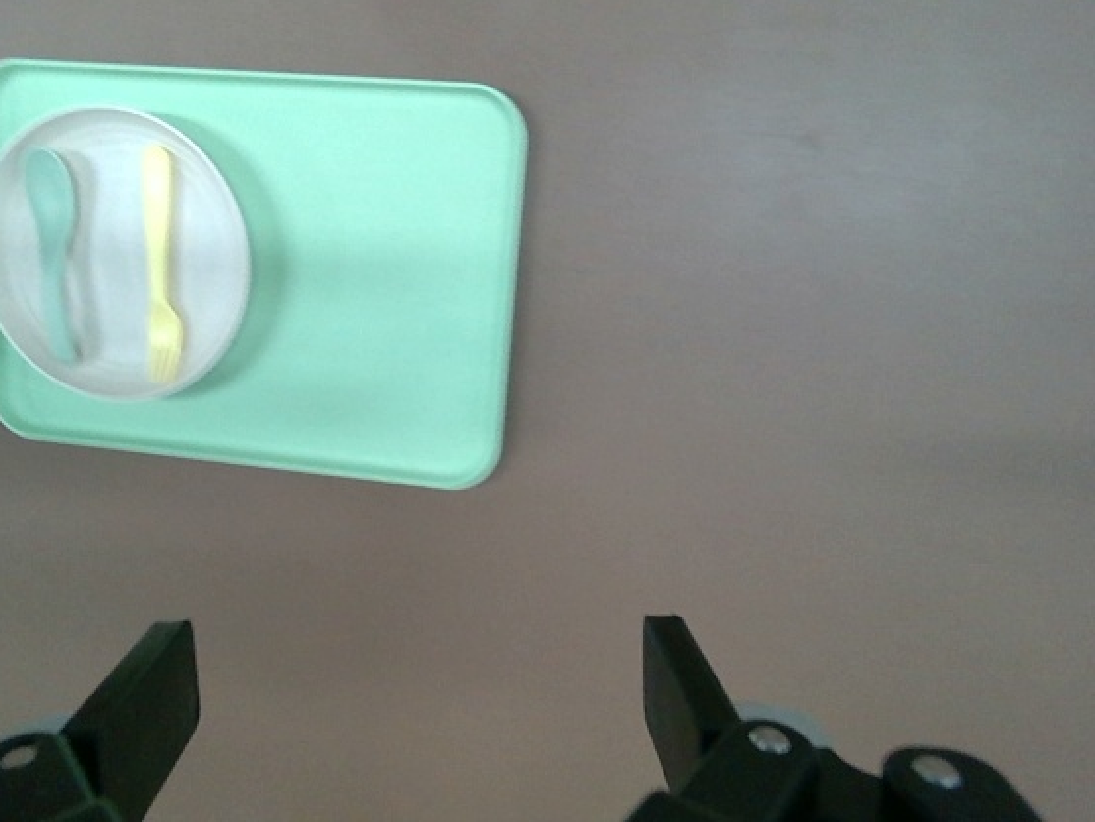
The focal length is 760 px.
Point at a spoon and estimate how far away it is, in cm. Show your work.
Pixel: (48, 181)
Opposite edges: (44, 149), (74, 363)
Size in the image = √((74 − 44)² + (363 − 149)²) = 216 px
Actual size ≈ 14.7 cm
Depth = focal length × actual size ÷ size in the image = 760 × 14.7 ÷ 216 = 51.7 cm
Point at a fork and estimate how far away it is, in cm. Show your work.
Pixel: (166, 329)
Opposite edges: (158, 146), (167, 381)
Size in the image = √((167 − 158)² + (381 − 146)²) = 235 px
Actual size ≈ 16.0 cm
Depth = focal length × actual size ÷ size in the image = 760 × 16.0 ÷ 235 = 51.7 cm
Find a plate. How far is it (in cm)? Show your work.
Pixel: (101, 142)
Opposite edges: (112, 109), (112, 398)
Size in the image = 398 − 109 = 289 px
Actual size ≈ 19.6 cm
Depth = focal length × actual size ÷ size in the image = 760 × 19.6 ÷ 289 = 51.5 cm
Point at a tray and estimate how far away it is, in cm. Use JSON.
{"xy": [376, 187], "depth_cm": 49.8}
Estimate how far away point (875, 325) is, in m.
0.474
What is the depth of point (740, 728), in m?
0.109
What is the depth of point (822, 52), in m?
0.449
